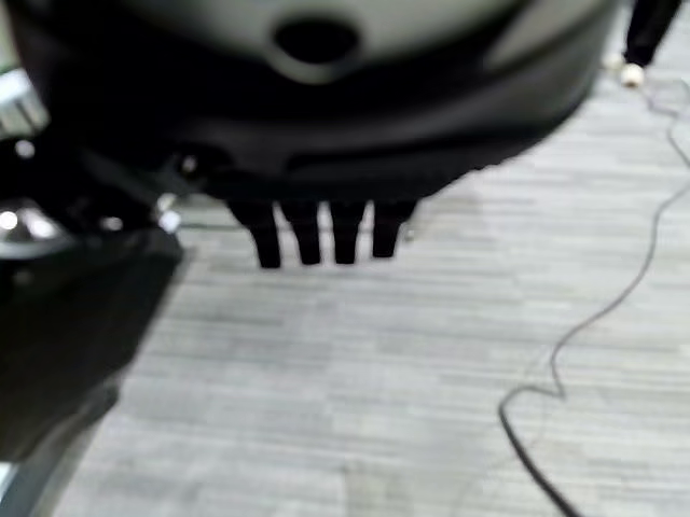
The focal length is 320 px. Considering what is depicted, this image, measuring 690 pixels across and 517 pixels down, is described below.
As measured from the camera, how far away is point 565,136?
128.9 centimetres

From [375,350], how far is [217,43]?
2.282ft

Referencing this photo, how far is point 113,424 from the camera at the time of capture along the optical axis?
23.85 inches

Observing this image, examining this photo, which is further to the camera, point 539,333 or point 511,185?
point 511,185

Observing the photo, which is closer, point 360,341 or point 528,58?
point 528,58

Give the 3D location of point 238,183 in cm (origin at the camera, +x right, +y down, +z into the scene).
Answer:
(-2.1, -1.8, 6.5)

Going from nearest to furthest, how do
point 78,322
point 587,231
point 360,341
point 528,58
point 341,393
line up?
point 528,58, point 78,322, point 341,393, point 360,341, point 587,231

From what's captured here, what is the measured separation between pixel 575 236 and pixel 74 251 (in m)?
1.115

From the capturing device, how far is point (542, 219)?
969mm

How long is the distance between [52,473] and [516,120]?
0.813 metres

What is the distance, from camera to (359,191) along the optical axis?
0.068 metres

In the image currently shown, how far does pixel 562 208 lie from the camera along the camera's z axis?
99.9 centimetres

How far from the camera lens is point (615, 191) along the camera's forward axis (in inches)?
41.05

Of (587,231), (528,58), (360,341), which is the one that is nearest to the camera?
(528,58)

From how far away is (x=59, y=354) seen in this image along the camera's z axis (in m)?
0.069

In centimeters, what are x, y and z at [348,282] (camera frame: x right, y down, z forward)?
(1.2, 3.1, 83.1)

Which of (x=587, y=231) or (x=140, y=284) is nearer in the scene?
(x=140, y=284)

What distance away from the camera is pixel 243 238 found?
934 mm

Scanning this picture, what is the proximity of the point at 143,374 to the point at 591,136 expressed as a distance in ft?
5.592

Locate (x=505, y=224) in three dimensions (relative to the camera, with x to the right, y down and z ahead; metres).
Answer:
(0.480, -0.137, 0.961)

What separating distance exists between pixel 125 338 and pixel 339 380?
24.15 inches

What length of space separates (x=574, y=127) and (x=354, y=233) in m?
1.648

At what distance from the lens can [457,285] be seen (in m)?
0.818
